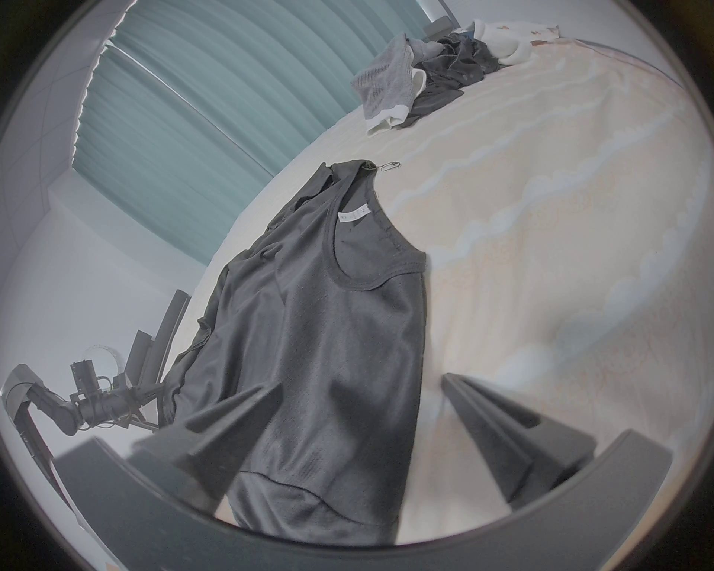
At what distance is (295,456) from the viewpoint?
94mm

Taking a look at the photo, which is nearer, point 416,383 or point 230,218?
point 416,383

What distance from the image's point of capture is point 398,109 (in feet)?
0.76

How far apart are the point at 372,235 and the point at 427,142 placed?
0.14m

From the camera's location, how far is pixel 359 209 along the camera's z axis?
0.622ft

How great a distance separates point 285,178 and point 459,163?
29.63 inches

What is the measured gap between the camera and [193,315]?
1.983 ft

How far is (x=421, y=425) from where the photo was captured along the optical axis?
0.235 ft

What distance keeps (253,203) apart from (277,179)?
0.29m

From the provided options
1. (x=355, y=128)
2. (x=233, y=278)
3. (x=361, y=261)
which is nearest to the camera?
(x=361, y=261)

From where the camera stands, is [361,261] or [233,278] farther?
[233,278]

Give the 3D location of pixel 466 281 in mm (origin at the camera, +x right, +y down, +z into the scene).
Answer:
(57, -2, 92)

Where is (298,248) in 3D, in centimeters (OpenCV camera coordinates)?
(-6.5, -4.2, 21.0)

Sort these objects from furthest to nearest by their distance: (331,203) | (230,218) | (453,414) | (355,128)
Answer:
(230,218)
(355,128)
(331,203)
(453,414)

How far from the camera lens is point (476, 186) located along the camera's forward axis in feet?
0.38

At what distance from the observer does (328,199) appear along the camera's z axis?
9.57 inches

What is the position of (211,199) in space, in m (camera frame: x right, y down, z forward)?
(-1.417, -0.850, 1.526)

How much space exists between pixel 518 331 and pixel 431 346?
0.132ft

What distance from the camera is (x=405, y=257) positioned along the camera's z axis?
4.82 inches

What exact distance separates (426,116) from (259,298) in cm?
36.8

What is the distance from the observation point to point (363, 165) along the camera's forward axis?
0.741ft

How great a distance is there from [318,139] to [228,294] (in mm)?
1004
